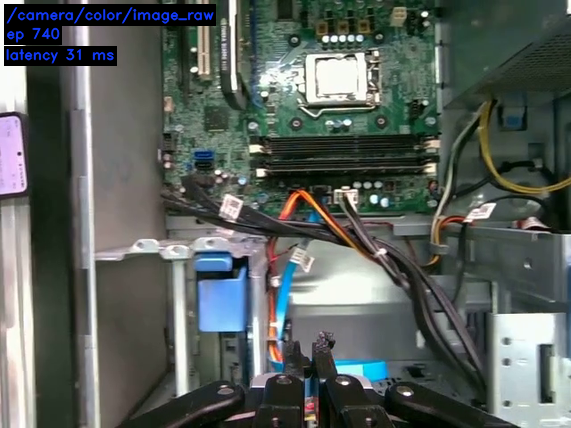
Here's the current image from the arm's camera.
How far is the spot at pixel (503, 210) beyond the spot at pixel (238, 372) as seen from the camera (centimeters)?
13.1 cm.
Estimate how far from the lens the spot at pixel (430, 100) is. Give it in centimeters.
31.1 cm.
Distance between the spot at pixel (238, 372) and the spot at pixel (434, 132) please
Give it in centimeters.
25.3 cm.
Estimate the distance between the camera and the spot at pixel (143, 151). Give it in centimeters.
28.3 cm.
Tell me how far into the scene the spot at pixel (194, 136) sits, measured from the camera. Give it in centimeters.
31.8 cm.
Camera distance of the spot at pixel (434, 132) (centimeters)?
30.9 cm.
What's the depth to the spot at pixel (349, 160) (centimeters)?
30.6 cm.
